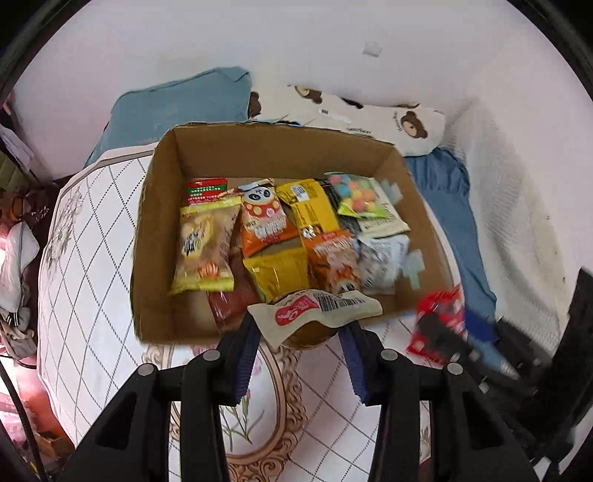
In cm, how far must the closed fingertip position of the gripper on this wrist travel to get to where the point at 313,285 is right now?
13.3

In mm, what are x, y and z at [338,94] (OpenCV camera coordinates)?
(198, -772, 915)

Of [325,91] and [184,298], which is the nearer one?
[184,298]

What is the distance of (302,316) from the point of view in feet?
0.328

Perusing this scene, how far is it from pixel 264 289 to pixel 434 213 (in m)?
0.913

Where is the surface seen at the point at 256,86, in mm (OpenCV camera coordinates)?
(-186, -728, 803)

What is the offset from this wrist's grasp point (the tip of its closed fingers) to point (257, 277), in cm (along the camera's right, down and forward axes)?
(-4.7, -0.5, 12.3)

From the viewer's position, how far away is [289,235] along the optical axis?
0.307 metres

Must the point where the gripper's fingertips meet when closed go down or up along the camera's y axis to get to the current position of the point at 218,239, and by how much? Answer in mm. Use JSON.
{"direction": "up", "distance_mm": 48}

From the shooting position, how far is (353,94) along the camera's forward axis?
91.3cm

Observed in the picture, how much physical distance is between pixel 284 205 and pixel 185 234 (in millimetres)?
142

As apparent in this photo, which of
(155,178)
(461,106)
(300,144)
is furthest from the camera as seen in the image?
(461,106)

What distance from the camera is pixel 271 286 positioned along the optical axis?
250 mm

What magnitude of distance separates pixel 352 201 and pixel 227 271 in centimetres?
18.1

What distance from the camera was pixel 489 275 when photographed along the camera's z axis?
858mm

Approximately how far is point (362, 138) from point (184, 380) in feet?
1.089

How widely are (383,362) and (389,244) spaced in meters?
0.236

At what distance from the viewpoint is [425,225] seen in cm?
27.2

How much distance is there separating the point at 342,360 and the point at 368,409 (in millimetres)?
98

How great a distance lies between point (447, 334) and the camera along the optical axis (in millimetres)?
120

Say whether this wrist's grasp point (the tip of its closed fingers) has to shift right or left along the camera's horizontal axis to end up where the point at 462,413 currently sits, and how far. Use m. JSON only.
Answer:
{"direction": "right", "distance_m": 0.051}

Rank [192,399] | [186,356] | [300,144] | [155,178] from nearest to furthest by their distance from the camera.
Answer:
[192,399]
[155,178]
[186,356]
[300,144]

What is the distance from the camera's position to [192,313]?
248 mm

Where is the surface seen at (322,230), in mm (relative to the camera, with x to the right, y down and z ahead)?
(32, -28, 296)

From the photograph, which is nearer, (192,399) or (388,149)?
(192,399)

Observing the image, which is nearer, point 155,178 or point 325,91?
point 155,178

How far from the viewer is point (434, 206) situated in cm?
88.6
